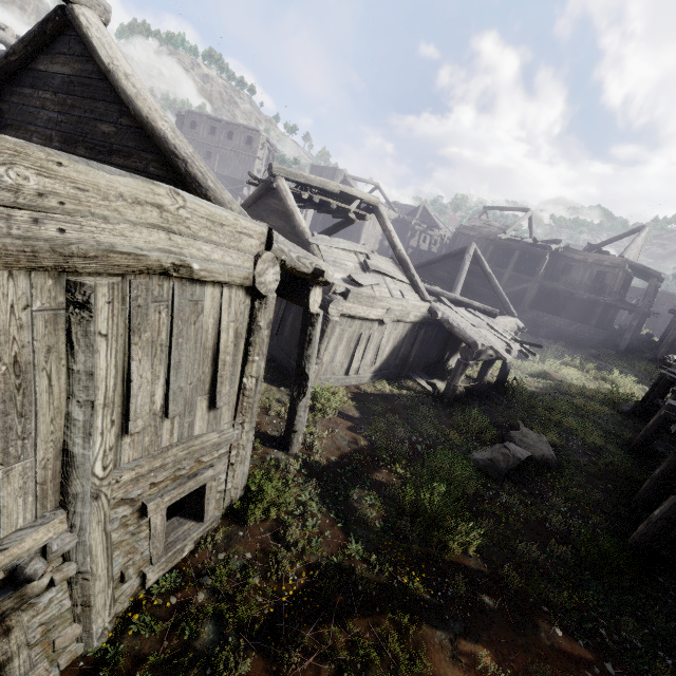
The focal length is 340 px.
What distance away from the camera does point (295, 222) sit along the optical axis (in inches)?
440

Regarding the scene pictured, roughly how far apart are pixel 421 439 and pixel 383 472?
2.18 meters

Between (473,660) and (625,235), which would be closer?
(473,660)

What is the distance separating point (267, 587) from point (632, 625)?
623cm

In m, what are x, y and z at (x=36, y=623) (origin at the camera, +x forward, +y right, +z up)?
(3.19, -2.84, -2.69)

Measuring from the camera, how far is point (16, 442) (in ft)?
8.59

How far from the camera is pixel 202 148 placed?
3991 cm

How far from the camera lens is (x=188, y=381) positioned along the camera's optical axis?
13.4ft

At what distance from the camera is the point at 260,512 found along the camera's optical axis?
19.9 ft

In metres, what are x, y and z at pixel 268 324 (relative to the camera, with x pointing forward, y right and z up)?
(5.05, -1.03, 0.20)

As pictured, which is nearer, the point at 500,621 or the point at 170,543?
the point at 170,543

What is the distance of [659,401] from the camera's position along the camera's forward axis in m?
9.74

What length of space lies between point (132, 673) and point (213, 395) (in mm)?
3109

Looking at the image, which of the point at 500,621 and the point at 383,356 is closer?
the point at 500,621

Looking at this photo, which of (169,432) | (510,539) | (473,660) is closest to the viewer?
(169,432)

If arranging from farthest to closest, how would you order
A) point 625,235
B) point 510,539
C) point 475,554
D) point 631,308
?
point 625,235, point 631,308, point 510,539, point 475,554

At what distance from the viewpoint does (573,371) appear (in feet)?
64.3

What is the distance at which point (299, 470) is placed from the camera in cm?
736

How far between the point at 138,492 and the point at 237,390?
172cm

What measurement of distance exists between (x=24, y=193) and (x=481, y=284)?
21671 mm

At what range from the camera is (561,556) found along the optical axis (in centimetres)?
696

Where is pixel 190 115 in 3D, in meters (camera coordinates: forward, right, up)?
(39.31, -17.14, 25.86)

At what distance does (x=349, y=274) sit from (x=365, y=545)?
7.58 m
